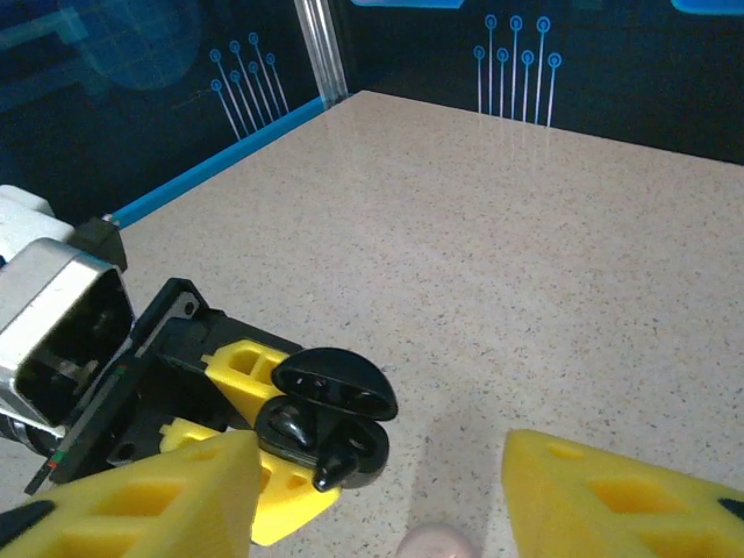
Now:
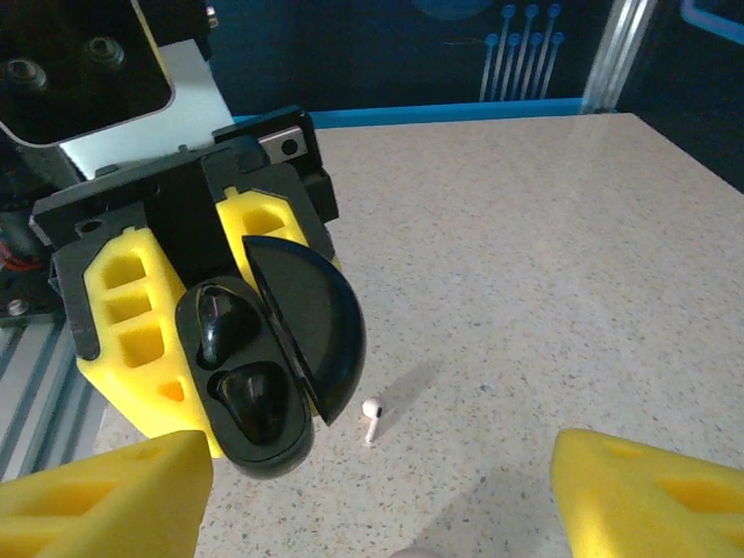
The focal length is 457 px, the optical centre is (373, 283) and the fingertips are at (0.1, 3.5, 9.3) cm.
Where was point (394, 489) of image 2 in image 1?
[366, 500]
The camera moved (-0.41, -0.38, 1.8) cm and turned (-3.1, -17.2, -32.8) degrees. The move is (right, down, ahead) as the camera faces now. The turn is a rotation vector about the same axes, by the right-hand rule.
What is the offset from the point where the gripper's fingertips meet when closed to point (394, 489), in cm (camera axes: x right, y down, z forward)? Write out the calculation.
Same point in image 1: (366, 500)
Lens distortion: small
With the camera's turn undone = (366, 500) rotated by (3.1, 17.2, 32.8) degrees = (388, 472)
Parallax in y = 472 - 489 = -17 px
Pixels from centre = 472 - 283 = 189 px
Depth = (focal length * move down - pixels from centre * move ahead) / parallax = (457 * (-0.38) - 189 * 1.8) / (-17) = (-173.66 - 340.2) / (-17) = -513.86 / (-17) = 30.2 cm
Right of the camera = (x - centre x) * depth / focal length = (394 - 373) * 30.2 / 457 = 1.4 cm
Down from the camera = (y - centre y) * depth / focal length = (489 - 283) * 30.2 / 457 = 13.6 cm
From the fingertips = (right, down, depth) - fingertips = (1.4, 13.6, 30.2) - (0.1, 3.5, 9.3) = (1.3, 10.1, 20.9) cm
Between the fingers? no
